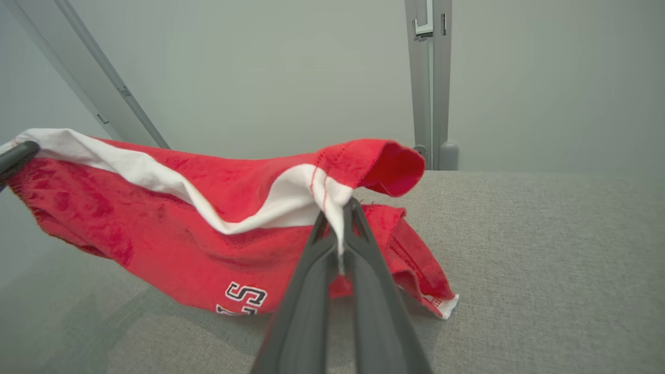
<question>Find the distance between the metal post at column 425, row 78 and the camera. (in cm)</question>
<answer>52.4 cm</answer>
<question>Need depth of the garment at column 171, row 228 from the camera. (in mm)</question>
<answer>176 mm</answer>
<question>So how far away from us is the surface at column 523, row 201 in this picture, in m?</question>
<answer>0.270 m</answer>
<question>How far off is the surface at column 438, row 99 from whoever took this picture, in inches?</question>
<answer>21.3 in</answer>
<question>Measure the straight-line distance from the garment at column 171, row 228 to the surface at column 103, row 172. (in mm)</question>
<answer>74 mm</answer>
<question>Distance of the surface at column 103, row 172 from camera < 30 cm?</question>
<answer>yep</answer>
